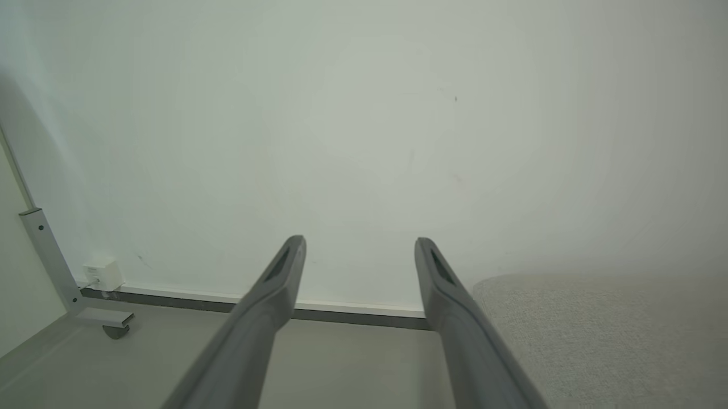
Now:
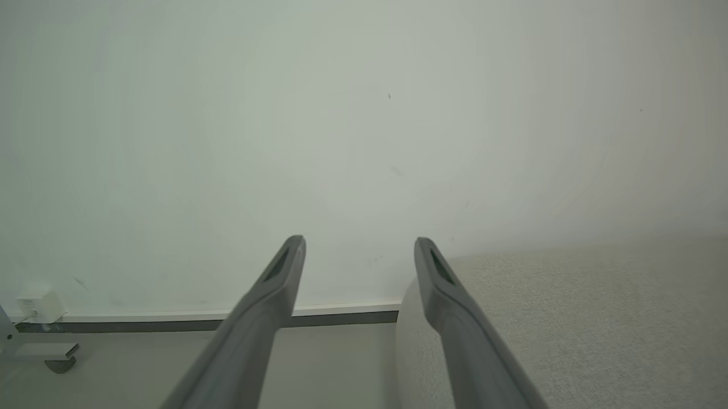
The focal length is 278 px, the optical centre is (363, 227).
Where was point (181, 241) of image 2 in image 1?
[236, 227]
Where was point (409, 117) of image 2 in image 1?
[475, 121]
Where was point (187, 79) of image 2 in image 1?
[258, 72]
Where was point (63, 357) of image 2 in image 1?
[120, 324]
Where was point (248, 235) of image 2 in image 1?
[299, 228]
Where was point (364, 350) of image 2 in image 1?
[401, 355]
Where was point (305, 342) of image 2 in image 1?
[342, 338]
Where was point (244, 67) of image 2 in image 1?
[314, 63]
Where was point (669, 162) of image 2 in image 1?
out of view
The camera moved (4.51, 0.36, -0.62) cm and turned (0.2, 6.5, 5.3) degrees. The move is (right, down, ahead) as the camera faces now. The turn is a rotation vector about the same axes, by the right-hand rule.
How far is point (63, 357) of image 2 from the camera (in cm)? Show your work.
In image 1: (120, 324)
Lens distortion: too large to triangulate
Estimated depth ≈ 64.5 cm
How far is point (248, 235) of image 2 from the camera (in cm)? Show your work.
In image 1: (299, 228)
Lens distortion: small
Without the rotation = (299, 228) rotated by (-0.2, -6.5, -5.3) degrees = (265, 237)
Shift in x = 265 − 248 = 17 px
Pixels from centre = 265 − 363 = -98 px
Depth = (focal length × move right − pixels from centre × move ahead) / shift = (278 × 4.51 − (-98) × (-0.62)) / 17 = (1253.78 − 60.76) / 17 = 1193.02 / 17 = 70.2 cm
